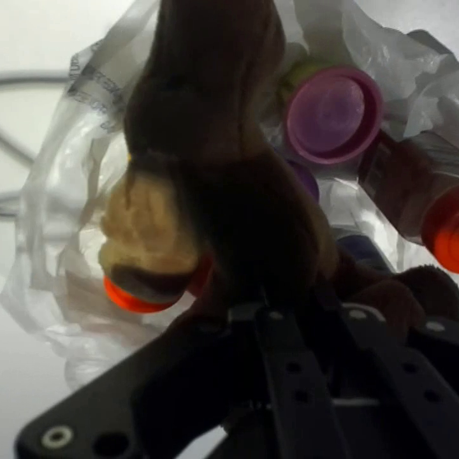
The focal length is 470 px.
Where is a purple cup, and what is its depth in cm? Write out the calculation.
Position in the image: (334, 115)
Endpoints: (333, 66), (333, 164)
Size in the image = 164 - 66 = 98 px
True size ≈ 5.0 cm
Depth = focal length * true size / size in the image = 470 * 5.0 / 98 = 24.0 cm
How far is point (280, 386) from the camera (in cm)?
9.1
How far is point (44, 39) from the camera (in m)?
0.264
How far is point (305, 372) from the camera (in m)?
0.096
